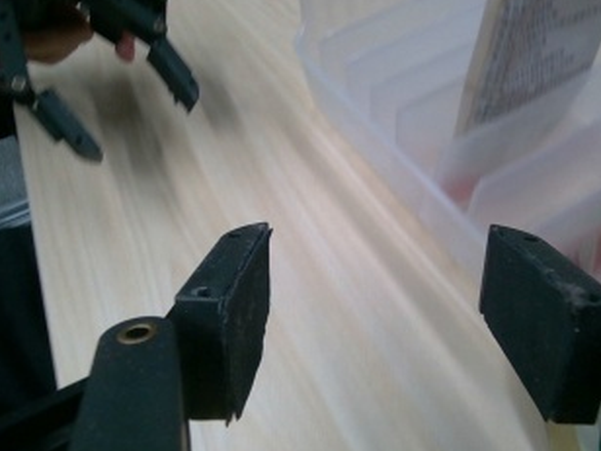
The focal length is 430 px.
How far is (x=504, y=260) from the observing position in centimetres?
8.7

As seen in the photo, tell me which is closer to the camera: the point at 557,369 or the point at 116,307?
the point at 557,369

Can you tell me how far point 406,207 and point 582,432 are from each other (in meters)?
0.13

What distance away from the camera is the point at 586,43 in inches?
7.00

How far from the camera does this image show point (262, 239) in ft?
0.30

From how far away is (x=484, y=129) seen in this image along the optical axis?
17.7 centimetres

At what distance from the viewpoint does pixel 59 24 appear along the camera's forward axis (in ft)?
0.90

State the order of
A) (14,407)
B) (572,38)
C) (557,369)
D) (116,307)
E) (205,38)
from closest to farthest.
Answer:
(557,369)
(572,38)
(116,307)
(14,407)
(205,38)

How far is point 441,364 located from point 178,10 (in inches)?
15.16

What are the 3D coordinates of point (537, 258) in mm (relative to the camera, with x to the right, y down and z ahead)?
(45, 6, 78)

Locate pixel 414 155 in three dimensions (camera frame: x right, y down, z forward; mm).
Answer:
(61, -37, 221)

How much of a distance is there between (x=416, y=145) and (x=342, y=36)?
7.5 cm

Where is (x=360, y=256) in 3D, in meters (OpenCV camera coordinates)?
(0.032, 0.016, 0.221)

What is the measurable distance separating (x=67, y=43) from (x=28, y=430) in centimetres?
28.4

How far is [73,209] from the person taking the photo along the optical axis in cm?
27.5

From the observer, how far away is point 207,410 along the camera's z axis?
2.94 inches

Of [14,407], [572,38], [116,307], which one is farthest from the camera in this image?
[14,407]

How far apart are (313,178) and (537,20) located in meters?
0.14

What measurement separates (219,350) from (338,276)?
0.490 ft

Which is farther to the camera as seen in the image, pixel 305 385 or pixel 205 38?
pixel 205 38

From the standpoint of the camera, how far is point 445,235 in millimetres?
196

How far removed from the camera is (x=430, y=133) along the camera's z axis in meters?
0.22
